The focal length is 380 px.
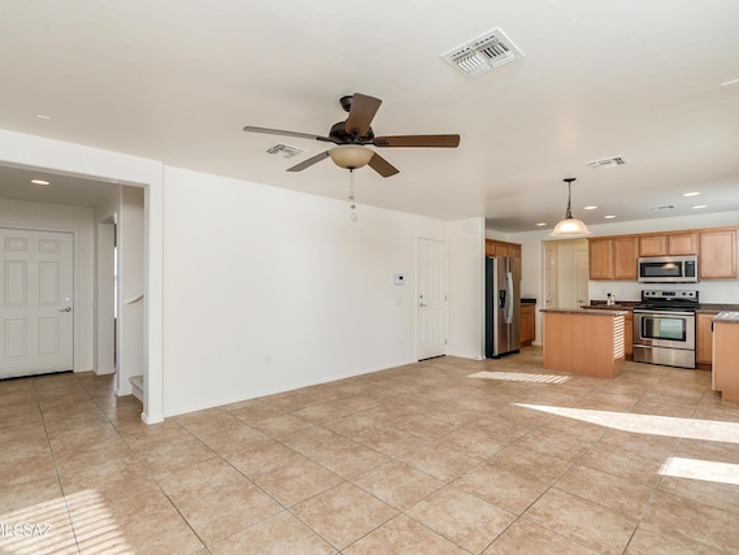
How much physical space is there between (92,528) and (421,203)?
4.95 meters

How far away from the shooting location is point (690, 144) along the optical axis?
3364 millimetres

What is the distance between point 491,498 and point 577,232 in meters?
3.23

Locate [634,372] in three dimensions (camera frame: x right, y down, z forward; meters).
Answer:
(4.00, 1.44, 5.98)

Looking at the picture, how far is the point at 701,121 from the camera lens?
2896mm

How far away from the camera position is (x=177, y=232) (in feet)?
12.8

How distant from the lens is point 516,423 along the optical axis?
3.76 meters

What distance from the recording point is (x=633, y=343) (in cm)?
677

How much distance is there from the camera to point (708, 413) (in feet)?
13.4

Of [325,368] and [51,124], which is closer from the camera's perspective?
[51,124]

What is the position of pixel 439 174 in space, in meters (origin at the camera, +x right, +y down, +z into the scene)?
(0.76, -1.11, 4.21)

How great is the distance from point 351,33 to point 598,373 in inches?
224

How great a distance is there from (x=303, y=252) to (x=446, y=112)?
9.33 feet

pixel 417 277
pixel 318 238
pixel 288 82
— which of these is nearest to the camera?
pixel 288 82

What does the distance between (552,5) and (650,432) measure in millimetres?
3626

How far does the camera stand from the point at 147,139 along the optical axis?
10.2 feet

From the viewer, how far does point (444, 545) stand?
201 cm

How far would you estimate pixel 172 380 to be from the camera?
385cm

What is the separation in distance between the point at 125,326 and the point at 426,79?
176 inches

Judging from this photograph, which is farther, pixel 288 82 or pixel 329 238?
pixel 329 238

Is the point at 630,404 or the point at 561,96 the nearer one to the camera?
the point at 561,96

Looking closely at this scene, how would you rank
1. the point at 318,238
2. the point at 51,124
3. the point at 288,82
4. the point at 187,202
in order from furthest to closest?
the point at 318,238 > the point at 187,202 > the point at 51,124 > the point at 288,82

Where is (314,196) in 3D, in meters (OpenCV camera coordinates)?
(-0.74, -1.08, 5.14)
